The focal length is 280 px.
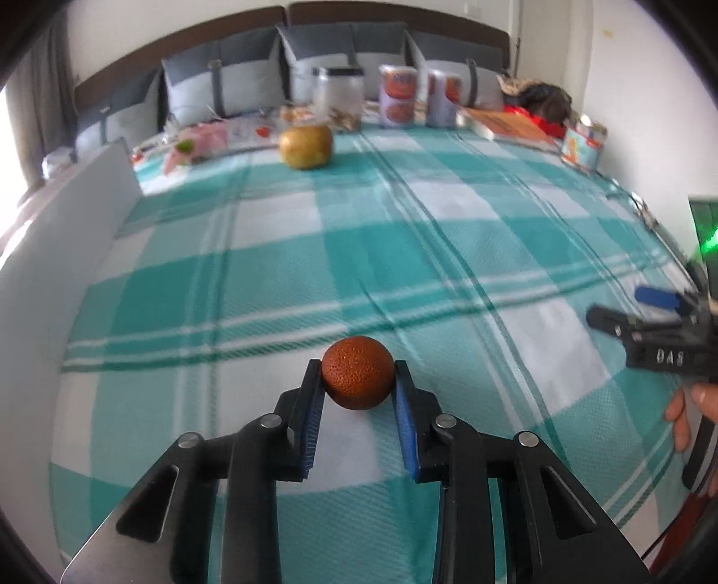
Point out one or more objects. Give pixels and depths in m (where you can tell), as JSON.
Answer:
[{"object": "small dark orange fruit", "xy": [358, 372], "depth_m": 0.101}, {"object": "green plaid bedcover", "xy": [404, 234], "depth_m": 0.211}, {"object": "larger yellow-green fruit", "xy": [306, 146], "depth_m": 0.272}, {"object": "white panel", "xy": [59, 234]}]

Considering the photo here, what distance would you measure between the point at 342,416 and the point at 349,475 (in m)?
0.029

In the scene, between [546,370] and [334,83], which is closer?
[546,370]

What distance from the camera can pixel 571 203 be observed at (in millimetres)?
276

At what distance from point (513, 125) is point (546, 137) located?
0.087 metres

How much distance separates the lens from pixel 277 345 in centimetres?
14.9

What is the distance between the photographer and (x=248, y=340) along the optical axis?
151 millimetres

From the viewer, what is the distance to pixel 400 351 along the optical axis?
145 millimetres

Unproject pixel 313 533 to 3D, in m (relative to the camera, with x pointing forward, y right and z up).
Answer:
(0.086, -0.018, -0.100)

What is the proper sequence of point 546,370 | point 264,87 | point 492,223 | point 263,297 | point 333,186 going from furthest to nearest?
point 264,87
point 333,186
point 492,223
point 263,297
point 546,370

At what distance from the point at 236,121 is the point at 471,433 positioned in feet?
1.621

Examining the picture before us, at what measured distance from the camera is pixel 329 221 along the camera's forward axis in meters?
0.224

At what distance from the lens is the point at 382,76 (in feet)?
1.167

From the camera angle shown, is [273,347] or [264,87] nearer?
[273,347]

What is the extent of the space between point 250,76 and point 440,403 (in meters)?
1.294

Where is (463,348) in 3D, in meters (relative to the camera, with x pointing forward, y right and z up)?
(0.145, 0.060, -0.029)

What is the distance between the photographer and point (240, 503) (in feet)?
0.140

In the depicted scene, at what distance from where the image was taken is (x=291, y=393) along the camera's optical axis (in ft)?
0.296
